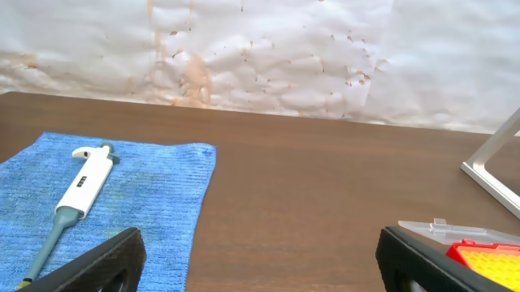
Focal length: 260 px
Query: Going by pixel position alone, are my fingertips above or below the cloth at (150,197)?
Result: below
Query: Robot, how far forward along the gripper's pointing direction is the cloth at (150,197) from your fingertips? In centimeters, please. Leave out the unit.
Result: 19.8
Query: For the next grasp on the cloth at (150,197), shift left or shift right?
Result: left
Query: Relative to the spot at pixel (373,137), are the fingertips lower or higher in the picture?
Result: lower
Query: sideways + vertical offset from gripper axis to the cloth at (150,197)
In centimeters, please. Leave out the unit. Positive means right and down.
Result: -14.9, 13.9
